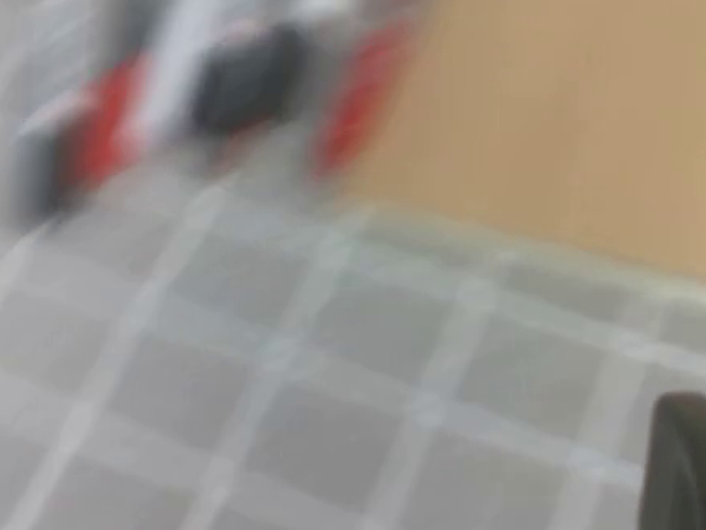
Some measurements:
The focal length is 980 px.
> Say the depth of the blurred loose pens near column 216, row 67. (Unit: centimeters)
34.0 cm
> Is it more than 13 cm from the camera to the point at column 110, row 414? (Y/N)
Y
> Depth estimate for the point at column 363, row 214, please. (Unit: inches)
12.2 in
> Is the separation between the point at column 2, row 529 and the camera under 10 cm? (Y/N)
N
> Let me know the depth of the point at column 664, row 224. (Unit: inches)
11.3 in
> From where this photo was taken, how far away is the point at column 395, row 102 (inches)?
12.8 in
